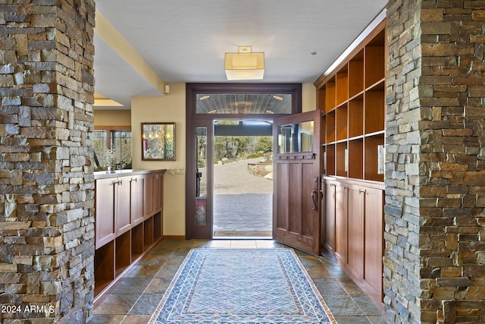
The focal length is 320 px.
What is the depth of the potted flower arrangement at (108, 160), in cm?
400.0
